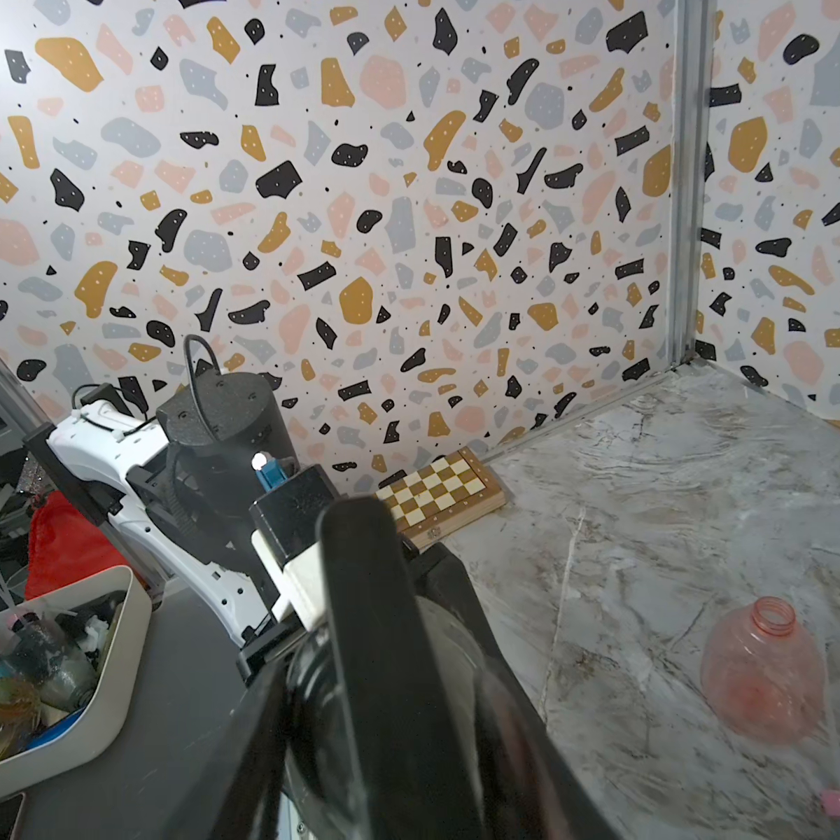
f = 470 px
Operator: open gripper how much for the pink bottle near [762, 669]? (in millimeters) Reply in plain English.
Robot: Width-wise, the pink bottle near [762, 669] comes in at 101mm.
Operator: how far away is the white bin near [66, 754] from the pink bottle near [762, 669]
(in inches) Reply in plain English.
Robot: The white bin near [66, 754] lies at a distance from the pink bottle near [762, 669] of about 29.3in.
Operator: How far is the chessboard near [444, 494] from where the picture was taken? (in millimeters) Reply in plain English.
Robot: The chessboard near [444, 494] lies at roughly 734mm from the camera.
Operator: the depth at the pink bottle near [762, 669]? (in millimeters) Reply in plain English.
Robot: The pink bottle near [762, 669] sits 385mm from the camera.
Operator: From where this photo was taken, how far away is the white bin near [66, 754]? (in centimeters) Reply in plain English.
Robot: Along the camera's viewing axis, the white bin near [66, 754] is 57.1cm out.
